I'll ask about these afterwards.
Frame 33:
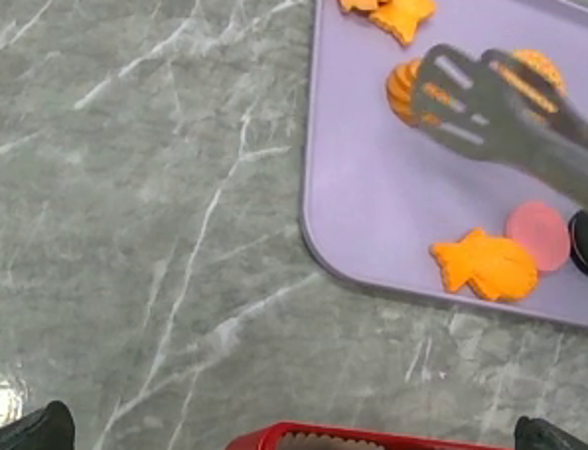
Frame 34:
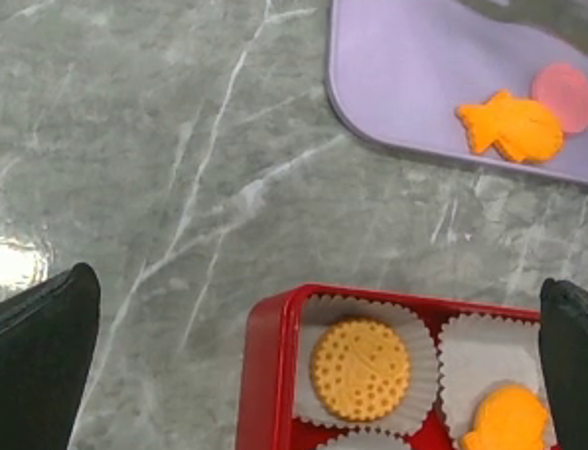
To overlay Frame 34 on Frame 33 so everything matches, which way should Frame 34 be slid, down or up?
Down.
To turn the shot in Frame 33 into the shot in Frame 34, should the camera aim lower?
Yes.
